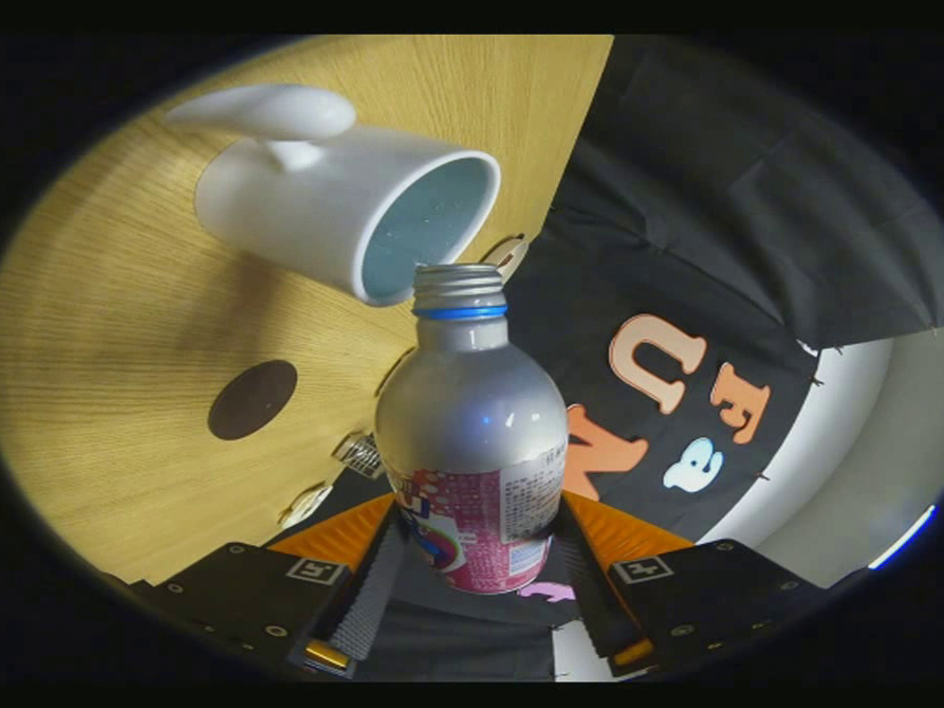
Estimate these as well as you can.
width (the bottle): 0.06 metres.
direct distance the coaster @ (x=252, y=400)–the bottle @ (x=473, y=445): 0.28 metres.
